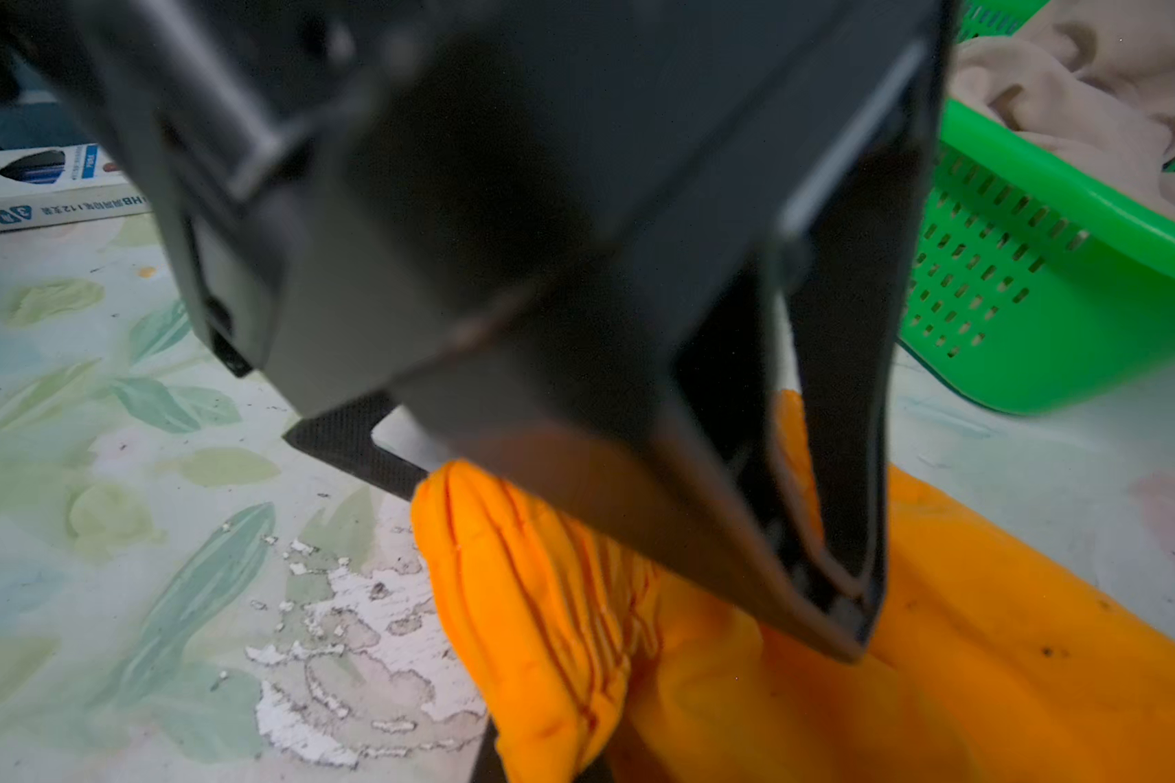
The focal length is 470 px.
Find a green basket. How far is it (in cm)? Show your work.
Pixel: (1042, 313)
Endpoints: (1025, 414), (1076, 170)
Apparent size = √((1076 − 1025)² + (414 − 170)²) = 249 px
Physical size ≈ 10.3 cm
Depth = focal length × physical size / apparent size = 470 × 10.3 / 249 = 19.4 cm
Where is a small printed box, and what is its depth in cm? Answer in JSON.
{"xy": [22, 187], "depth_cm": 23.5}
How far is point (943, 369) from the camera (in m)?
0.231
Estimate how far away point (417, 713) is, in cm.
13.9
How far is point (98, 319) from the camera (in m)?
0.214
